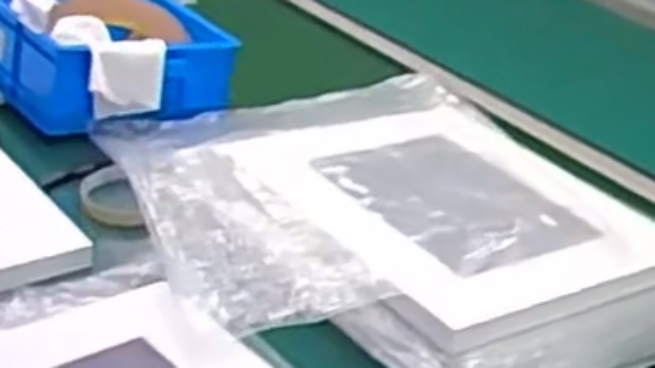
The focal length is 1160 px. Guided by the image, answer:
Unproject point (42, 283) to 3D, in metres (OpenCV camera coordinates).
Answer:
(-0.213, 0.074, 0.886)

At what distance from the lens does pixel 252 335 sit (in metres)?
0.791

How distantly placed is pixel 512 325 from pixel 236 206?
0.241 m

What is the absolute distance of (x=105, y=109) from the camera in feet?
3.751

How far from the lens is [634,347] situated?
2.735ft

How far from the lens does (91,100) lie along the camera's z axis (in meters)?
1.151

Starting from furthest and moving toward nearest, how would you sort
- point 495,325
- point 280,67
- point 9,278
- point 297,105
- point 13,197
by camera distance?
1. point 280,67
2. point 297,105
3. point 13,197
4. point 9,278
5. point 495,325

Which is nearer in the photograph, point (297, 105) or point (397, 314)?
point (397, 314)

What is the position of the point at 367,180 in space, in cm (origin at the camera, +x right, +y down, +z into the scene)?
(3.4, -0.3, 97.9)

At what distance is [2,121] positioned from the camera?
1.204 m

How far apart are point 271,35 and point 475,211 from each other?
0.908 m

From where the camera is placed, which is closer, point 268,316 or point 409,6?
point 268,316

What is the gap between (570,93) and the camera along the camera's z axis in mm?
2045

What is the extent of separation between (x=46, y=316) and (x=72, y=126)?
383 mm

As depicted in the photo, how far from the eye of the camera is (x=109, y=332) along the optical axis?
80.3cm

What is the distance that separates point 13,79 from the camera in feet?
3.985

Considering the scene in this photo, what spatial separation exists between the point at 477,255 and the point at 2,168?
1.424 ft

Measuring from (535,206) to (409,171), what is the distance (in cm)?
11.9

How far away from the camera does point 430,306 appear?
2.614 ft

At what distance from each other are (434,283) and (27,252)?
1.040ft

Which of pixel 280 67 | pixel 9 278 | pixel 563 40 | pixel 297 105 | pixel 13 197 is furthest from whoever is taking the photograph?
pixel 563 40

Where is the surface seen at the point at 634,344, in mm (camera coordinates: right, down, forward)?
(221, 115, 835)

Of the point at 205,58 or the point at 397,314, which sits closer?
the point at 397,314
